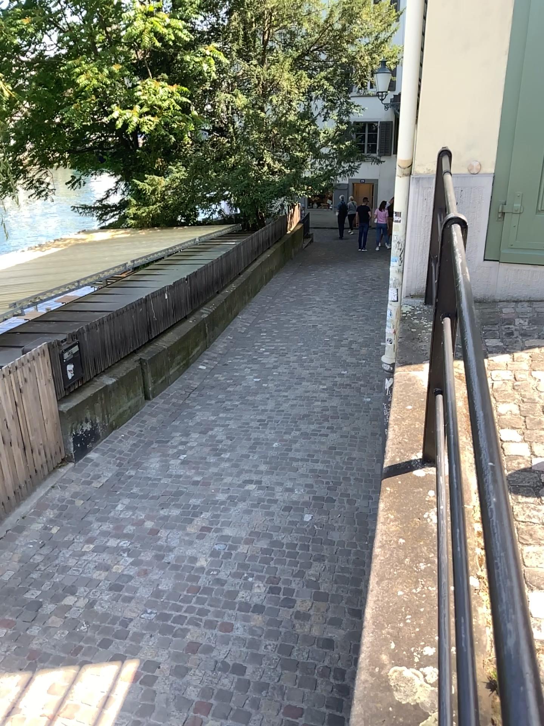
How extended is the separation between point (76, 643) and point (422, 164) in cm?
362

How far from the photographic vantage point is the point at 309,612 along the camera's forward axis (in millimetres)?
3912

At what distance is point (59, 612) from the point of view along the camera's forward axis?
396 centimetres

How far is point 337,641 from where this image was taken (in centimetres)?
369

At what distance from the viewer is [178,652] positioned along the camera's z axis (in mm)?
3619

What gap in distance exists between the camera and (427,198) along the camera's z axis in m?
3.76

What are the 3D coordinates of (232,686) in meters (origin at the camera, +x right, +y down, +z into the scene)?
(-0.23, 1.81, 3.37)

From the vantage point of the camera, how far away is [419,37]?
351 centimetres

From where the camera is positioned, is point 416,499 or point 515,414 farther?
point 515,414

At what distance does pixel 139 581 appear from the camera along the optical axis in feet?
14.0

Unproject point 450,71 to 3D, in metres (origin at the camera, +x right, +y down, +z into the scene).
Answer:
(1.03, -1.68, 3.51)

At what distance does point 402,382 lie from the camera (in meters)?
2.91

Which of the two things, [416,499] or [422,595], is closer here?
[422,595]

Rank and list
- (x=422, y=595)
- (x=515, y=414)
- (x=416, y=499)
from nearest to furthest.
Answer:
1. (x=422, y=595)
2. (x=416, y=499)
3. (x=515, y=414)

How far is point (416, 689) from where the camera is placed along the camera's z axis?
151 cm

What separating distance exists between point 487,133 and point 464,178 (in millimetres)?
276

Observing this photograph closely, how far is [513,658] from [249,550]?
324cm

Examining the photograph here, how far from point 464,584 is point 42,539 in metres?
4.50

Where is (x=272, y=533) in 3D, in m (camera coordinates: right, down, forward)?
(-0.01, 1.36, 4.79)

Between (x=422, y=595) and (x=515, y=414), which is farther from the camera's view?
(x=515, y=414)

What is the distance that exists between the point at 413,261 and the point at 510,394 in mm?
1386

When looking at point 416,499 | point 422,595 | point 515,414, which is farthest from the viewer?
point 515,414

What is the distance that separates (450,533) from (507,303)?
283cm
